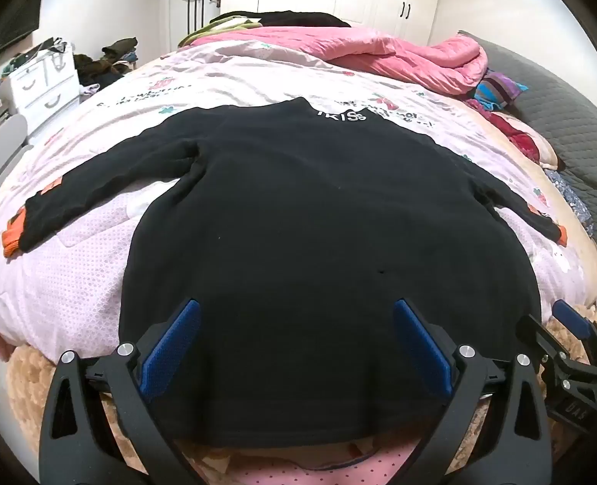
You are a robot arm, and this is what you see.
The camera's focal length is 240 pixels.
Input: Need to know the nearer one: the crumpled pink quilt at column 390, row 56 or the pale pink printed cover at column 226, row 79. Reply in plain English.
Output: Between the crumpled pink quilt at column 390, row 56 and the pale pink printed cover at column 226, row 79, the one closer to the camera is the pale pink printed cover.
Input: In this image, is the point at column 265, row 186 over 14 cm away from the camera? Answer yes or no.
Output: yes
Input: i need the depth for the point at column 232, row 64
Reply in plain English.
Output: The camera is separated from the point at column 232, row 64 by 50.7 cm.
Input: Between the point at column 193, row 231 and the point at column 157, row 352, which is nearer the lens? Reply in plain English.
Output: Looking at the point at column 157, row 352 and the point at column 193, row 231, what sits nearer the lens is the point at column 157, row 352.
